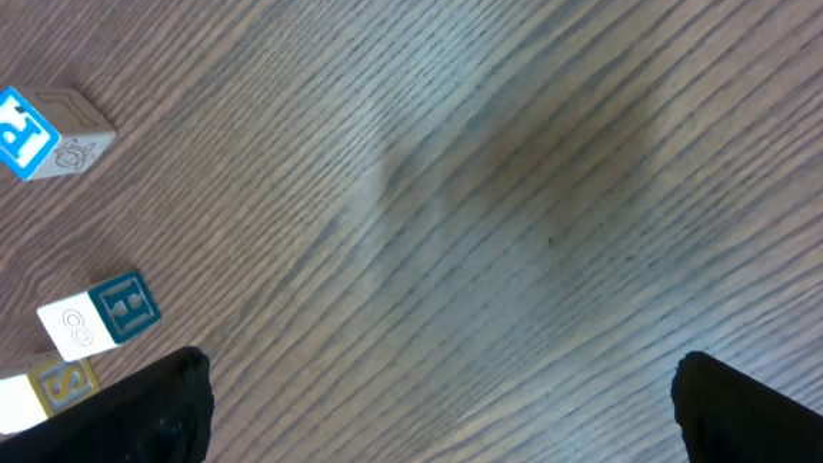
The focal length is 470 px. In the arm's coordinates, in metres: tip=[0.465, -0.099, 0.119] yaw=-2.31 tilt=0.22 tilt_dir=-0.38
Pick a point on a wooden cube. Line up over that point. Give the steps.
Wooden cube: pixel (46, 383)
Going straight down, the gripper lands at: (475, 220)
Offset right in the image: about -0.221 m
Offset up in the image: about -0.090 m
Image right, in the arm's axes = (cos(yaw), sin(yaw)) = (cos(-2.31), sin(-2.31)) = (-0.674, -0.739)
Image up, in the arm's axes = (-sin(yaw), cos(yaw)) = (0.739, -0.674)
Move = offset right * image right + offset up * image up = -0.221 * (-0.674, -0.739) + (-0.090) * (0.739, -0.674) = (0.082, 0.224) m
Goal = tip + move = (0.465, -0.099) + (0.082, 0.224) = (0.547, 0.125) m
Length of the move = sqrt(0.082^2 + 0.224^2) = 0.239 m
Lined up already (within 0.02 m)? 0.239 >= 0.02, so no
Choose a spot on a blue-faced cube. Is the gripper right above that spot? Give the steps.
Blue-faced cube: pixel (55, 129)
Going straight down, the gripper lands at: (475, 220)
Offset right in the image: about -0.187 m
Offset up in the image: about 0.041 m
Image right, in the arm's axes = (cos(yaw), sin(yaw)) = (cos(-2.31), sin(-2.31)) = (-0.674, -0.739)
Image up, in the arm's axes = (-sin(yaw), cos(yaw)) = (0.739, -0.674)
Move = offset right * image right + offset up * image up = -0.187 * (-0.674, -0.739) + 0.041 * (0.739, -0.674) = (0.156, 0.111) m
Goal = tip + move = (0.465, -0.099) + (0.156, 0.111) = (0.621, 0.012) m
Length of the move = sqrt(0.156^2 + 0.111^2) = 0.191 m
Lined up (within 0.02 m)? 0.191 >= 0.02, so no
